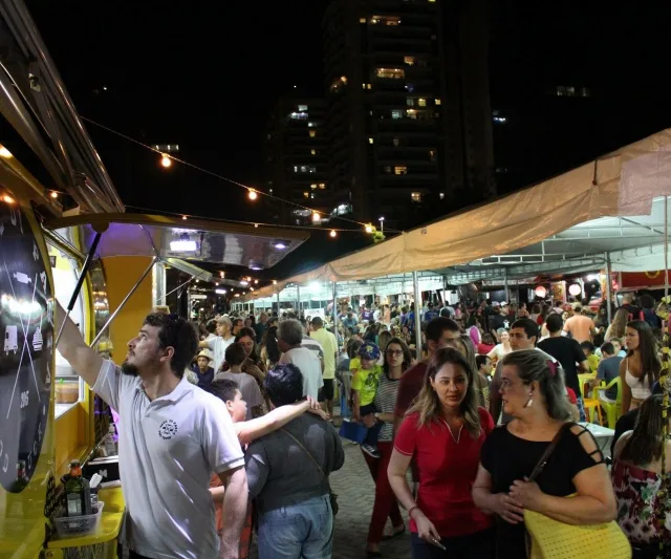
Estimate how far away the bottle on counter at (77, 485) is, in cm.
312.7
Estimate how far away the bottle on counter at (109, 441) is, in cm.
515.2
